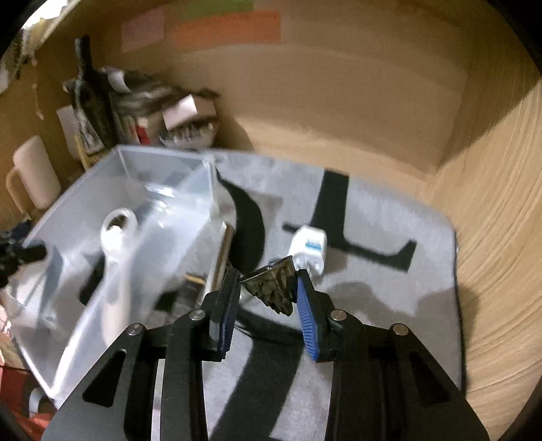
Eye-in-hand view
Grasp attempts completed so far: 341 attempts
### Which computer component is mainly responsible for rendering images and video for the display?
The graphics processing unit, or GPU, is mainly responsible for rendering images and video.

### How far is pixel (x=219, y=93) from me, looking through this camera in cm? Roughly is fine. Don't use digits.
Thirty-three centimetres.

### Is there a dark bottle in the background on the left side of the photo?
Yes, a dark bottle stands in the background at the upper left.

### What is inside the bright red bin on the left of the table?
The bin on the left is white, not red, and there is a white object inside it.

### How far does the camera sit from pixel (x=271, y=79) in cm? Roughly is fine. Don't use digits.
Twenty-nine centimetres.

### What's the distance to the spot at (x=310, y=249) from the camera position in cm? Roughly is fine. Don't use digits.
Eighteen centimetres.

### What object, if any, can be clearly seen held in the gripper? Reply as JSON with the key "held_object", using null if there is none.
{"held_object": null}

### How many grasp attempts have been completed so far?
So far, 341 grasp attempts have been completed.

